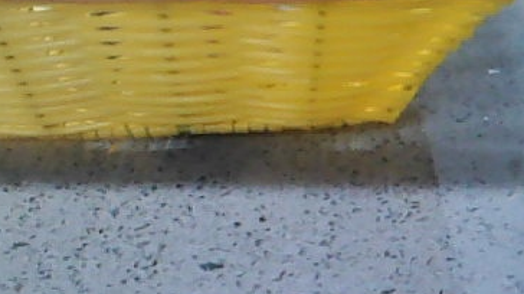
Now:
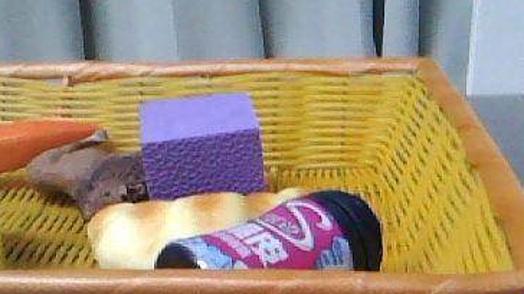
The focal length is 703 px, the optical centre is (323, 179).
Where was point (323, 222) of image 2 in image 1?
out of view
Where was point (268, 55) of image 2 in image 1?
out of view
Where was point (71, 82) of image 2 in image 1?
out of view
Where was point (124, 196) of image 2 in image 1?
out of view
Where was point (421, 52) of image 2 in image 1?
out of view
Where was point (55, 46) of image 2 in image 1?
out of view
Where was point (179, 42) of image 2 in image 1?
out of view
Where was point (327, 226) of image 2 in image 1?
out of view
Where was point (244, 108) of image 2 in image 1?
out of view
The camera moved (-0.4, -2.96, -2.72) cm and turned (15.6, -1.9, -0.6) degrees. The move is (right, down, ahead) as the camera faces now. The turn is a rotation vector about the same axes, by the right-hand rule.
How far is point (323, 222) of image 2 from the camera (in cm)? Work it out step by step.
In image 1: out of view, so can't triangulate
Depth by eye ≈ 27.0 cm
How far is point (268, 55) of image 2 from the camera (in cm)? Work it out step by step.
In image 1: out of view, so can't triangulate
Depth by eye ≈ 65.9 cm
